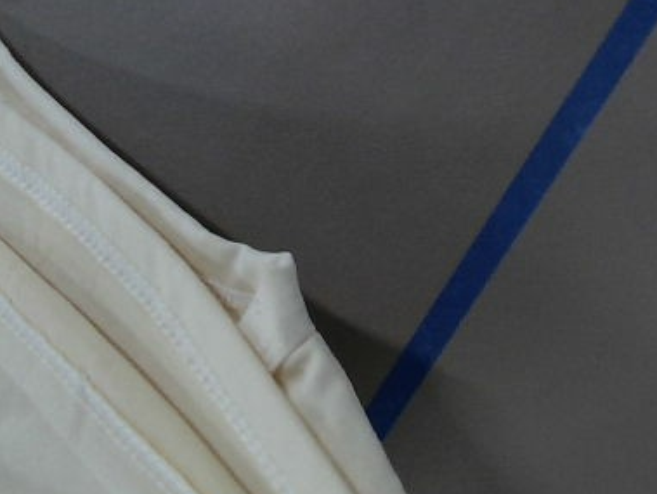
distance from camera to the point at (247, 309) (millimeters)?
221

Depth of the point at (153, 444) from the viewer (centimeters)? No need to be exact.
22

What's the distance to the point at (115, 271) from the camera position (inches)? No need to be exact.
9

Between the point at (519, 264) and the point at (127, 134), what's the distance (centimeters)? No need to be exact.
13

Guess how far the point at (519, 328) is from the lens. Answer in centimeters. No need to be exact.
24

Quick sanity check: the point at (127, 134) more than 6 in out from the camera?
Yes.

